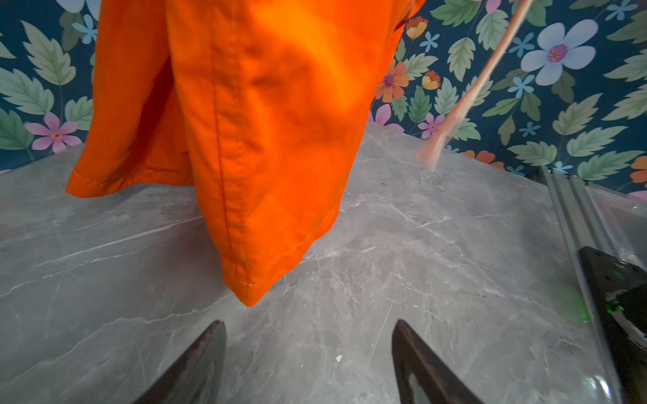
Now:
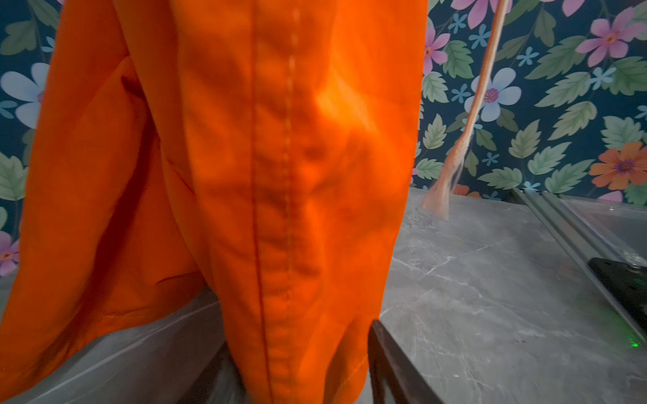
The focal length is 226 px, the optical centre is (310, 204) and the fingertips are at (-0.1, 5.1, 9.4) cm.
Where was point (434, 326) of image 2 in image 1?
[411, 268]
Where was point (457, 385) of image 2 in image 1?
[414, 312]
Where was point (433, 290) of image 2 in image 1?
[420, 241]
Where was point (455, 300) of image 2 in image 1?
[437, 253]
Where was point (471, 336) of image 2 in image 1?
[439, 282]
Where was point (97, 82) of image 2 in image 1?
out of view
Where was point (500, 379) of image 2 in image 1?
[451, 316]
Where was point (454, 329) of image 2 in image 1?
[427, 274]
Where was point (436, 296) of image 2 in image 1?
[421, 246]
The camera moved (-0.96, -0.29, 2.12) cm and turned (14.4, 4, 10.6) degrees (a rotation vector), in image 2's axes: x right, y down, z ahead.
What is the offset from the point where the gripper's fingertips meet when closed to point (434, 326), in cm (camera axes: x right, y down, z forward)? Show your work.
In image 1: (411, 268)
Lens distortion: small, but non-square pixels can throw off triangulation
Estimated depth: about 23.9 cm
Right of the camera: about 13.2 cm
Down from the camera: about 12.1 cm
From the fingertips = (right, down, depth) - fingertips = (13.2, 12.1, 23.9) - (-0.1, 5.1, 9.4) = (13.3, 7.0, 14.5) cm
If I closed now, would that point be between the fingertips? no
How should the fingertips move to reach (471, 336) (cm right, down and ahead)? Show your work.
In image 1: (439, 282)
Lens distortion: small, but non-square pixels can throw off triangulation
Estimated depth: about 23.0 cm
Right of the camera: about 16.5 cm
Down from the camera: about 12.6 cm
From the fingertips = (right, down, depth) - fingertips = (16.5, 12.6, 23.0) - (-0.1, 5.1, 9.4) = (16.6, 7.5, 13.6) cm
If I closed now, would that point be between the fingertips? no
